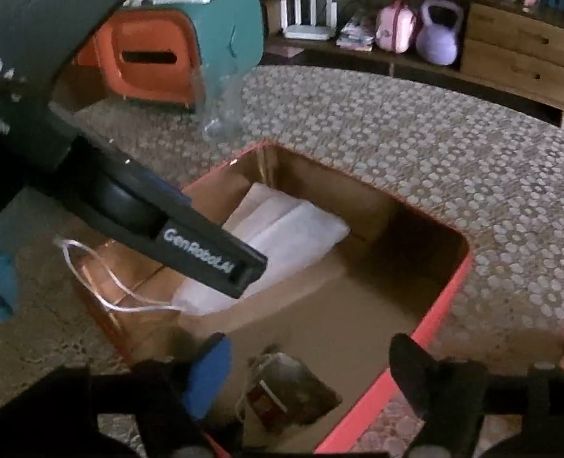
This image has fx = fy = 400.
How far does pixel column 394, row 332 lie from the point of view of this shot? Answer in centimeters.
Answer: 25.2
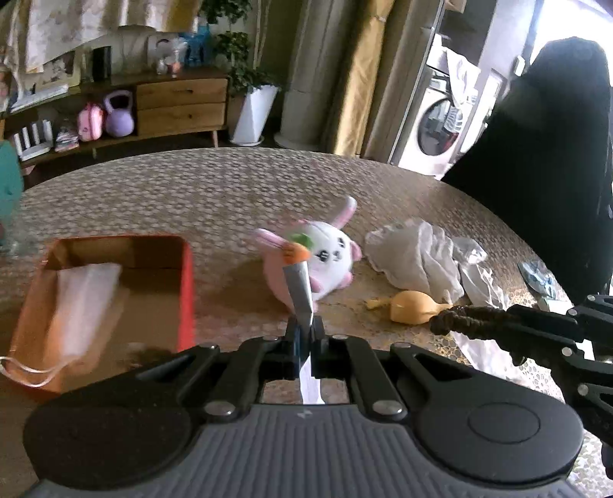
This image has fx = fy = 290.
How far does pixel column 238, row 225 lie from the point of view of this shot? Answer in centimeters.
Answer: 42.1
